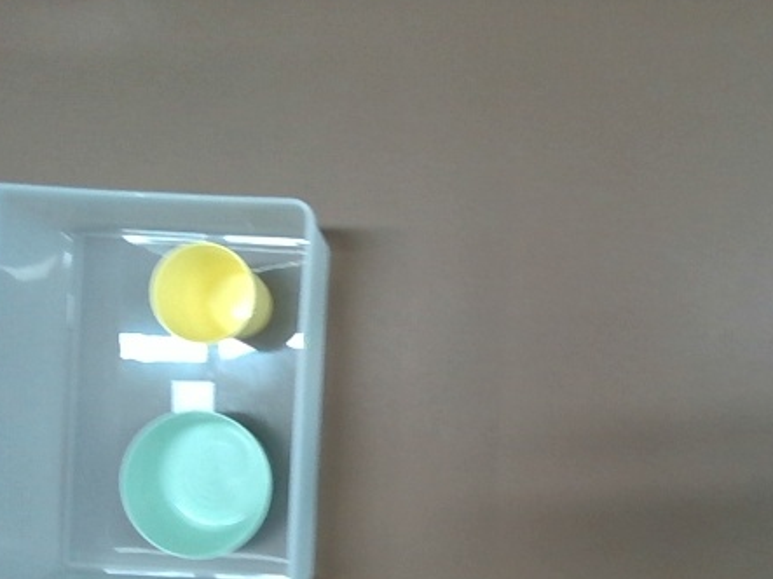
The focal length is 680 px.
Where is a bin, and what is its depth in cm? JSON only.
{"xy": [25, 407], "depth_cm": 54.2}
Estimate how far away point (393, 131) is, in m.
0.590
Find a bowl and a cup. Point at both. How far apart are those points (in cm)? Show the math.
Bowl: pixel (196, 485), depth ≈ 58.6 cm
Cup: pixel (208, 292), depth ≈ 56.1 cm
Difference in the image plane ≈ 16.6 cm
Depth difference = 58.6 − 56.1 = 2.5 cm
Distance = √(difference in the image plane² + depth difference²) = √(16.6² + 2.5²) = 16.8 cm
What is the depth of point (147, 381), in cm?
58.9
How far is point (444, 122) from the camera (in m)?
0.591
